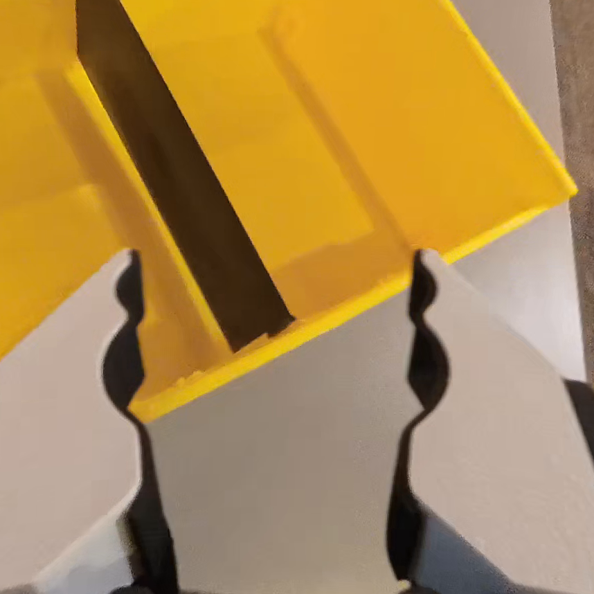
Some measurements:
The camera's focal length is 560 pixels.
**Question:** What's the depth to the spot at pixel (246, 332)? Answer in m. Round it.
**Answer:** 0.25 m

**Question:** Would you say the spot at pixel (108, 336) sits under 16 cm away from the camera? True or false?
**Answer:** True

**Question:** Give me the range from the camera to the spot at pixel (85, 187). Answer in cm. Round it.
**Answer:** 28 cm

